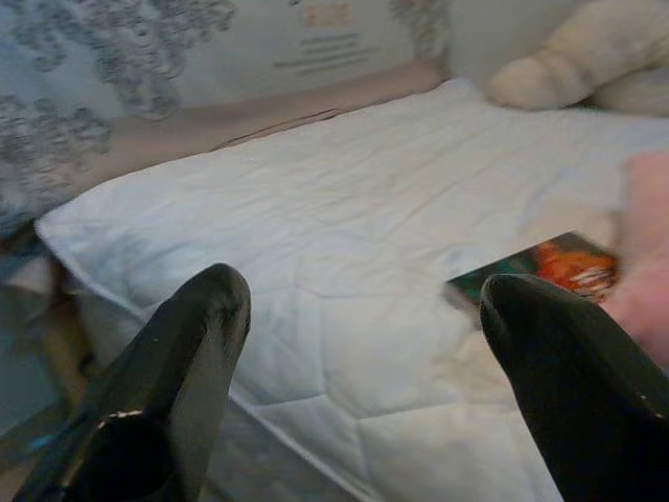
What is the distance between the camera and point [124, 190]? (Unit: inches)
Point [124, 190] sits about 23.9 in away.
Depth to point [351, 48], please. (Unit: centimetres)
Looks like 106.5 cm.
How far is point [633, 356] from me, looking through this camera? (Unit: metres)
0.065 m, roughly.
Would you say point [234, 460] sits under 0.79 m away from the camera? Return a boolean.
true
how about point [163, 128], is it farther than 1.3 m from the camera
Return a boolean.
false
